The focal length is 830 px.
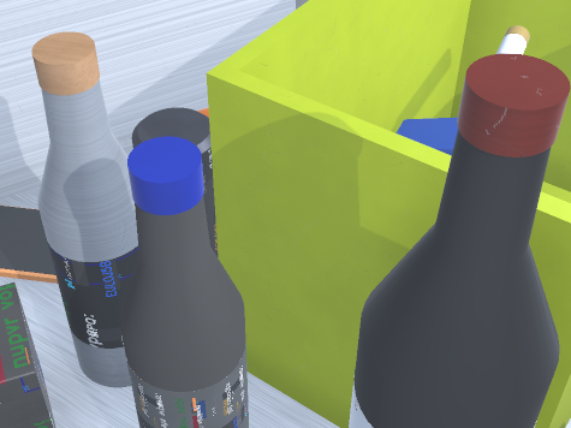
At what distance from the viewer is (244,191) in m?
0.43

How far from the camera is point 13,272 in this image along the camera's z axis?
23.39 inches

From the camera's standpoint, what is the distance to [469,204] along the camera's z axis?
268 mm

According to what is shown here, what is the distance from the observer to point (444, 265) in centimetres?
28.8

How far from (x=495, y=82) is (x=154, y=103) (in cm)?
47.1

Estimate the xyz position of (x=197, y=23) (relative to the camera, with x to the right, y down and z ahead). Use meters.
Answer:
(-0.070, -0.151, 0.661)

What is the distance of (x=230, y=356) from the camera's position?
1.279 feet

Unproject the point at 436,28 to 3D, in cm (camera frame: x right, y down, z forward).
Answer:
(10.6, -13.0, 59.5)

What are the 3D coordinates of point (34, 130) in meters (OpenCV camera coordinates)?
(-0.195, -0.065, 0.642)

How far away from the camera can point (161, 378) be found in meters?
0.38

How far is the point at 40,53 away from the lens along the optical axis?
393 mm

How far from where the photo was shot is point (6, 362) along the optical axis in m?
0.44

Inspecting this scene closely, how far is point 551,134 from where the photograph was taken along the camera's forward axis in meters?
0.25
